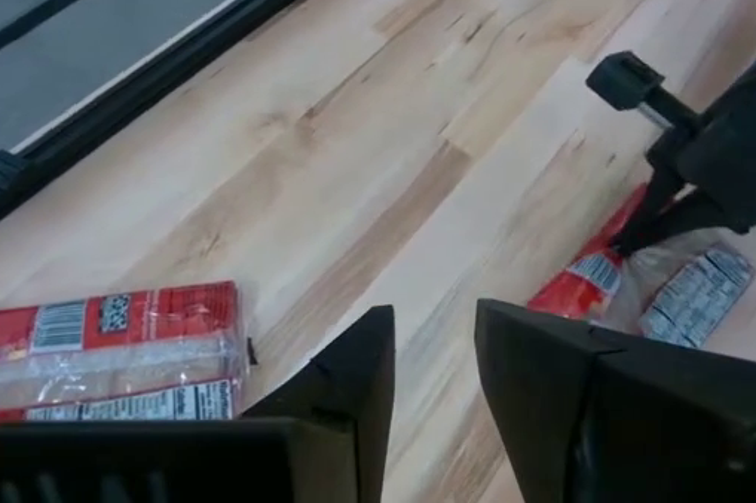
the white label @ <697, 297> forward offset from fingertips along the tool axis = 19.0 cm
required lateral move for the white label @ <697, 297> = right
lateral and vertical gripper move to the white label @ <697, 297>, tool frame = right by 19.5 cm; down by 8.9 cm
